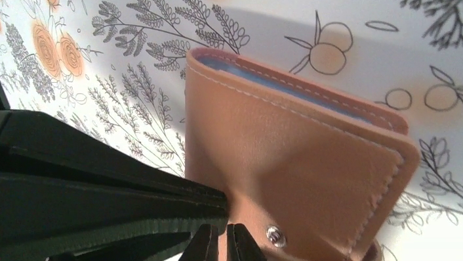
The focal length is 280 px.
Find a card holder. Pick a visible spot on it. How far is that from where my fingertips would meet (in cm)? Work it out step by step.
Where the fingertips would meet: pixel (226, 238), depth ≈ 9.5 cm
Card holder: pixel (305, 151), depth ≈ 7.9 cm
Forward = object depth - fingertip depth = 7.9 - 9.5 = -1.6 cm
Right of the fingertips ≈ 2.2 cm
Down from the fingertips ≈ -3.0 cm
Distance = sqrt(forward^2 + right^2 + down^2) = sqrt((-1.6)^2 + 2.2^2 + (-3.0)^2) = 4.0 cm
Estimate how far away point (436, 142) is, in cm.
7.3
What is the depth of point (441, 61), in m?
0.066
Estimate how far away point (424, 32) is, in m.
0.066
